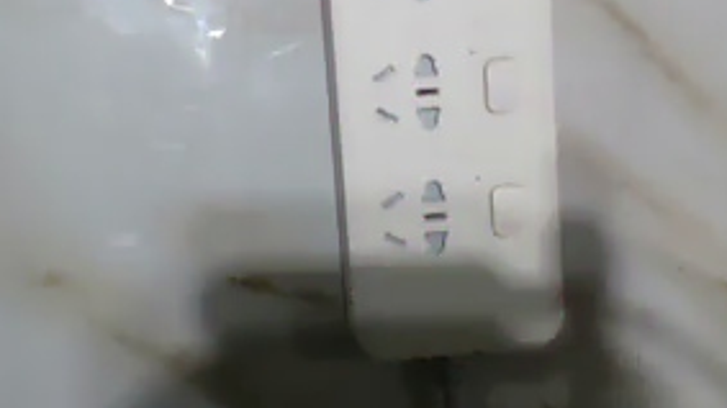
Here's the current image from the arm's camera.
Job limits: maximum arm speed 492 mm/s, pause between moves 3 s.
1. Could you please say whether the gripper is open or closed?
Can't tell; gripper not in view
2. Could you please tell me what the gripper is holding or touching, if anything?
No gripper is visible
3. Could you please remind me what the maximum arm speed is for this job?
The maximum arm speed is 492 mm/s.
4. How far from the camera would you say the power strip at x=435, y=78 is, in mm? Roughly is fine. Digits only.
394
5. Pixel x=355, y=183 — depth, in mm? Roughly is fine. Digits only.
394
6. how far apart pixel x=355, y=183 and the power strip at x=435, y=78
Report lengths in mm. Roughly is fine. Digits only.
44
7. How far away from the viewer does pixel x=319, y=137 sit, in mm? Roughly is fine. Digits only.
419
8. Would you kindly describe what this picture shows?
A white power strip with sockets and buttons lies on a pale, glossy, marble-patterned surface, with a dark shadow across the lower part of the view.
